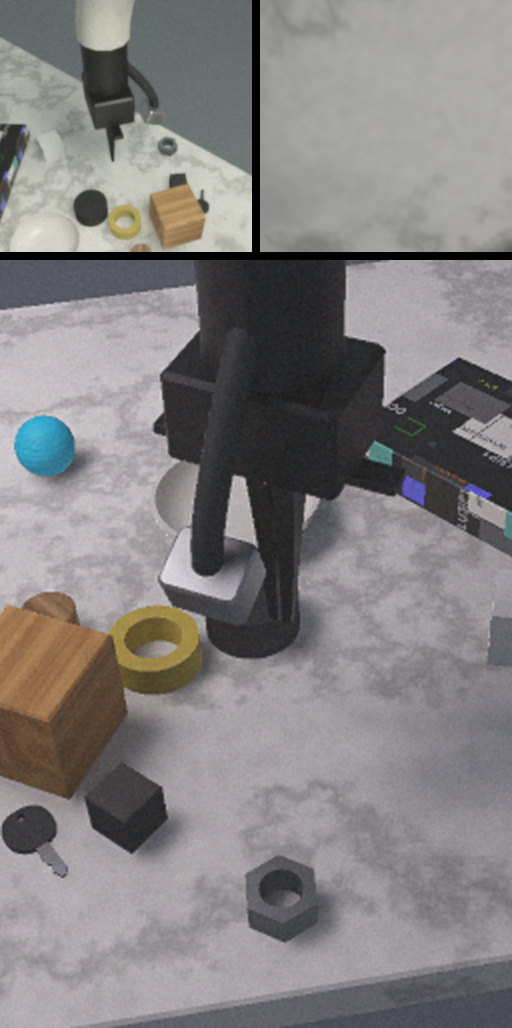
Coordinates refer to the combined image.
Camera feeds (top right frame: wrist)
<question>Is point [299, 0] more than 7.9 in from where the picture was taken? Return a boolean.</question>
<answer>false</answer>
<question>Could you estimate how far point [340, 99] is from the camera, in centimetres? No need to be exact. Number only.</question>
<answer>15</answer>
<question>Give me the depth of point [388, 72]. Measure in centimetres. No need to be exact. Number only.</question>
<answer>14</answer>
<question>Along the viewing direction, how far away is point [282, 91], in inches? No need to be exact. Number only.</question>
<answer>6</answer>
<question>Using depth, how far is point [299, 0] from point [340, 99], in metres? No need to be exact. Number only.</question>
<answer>0.03</answer>
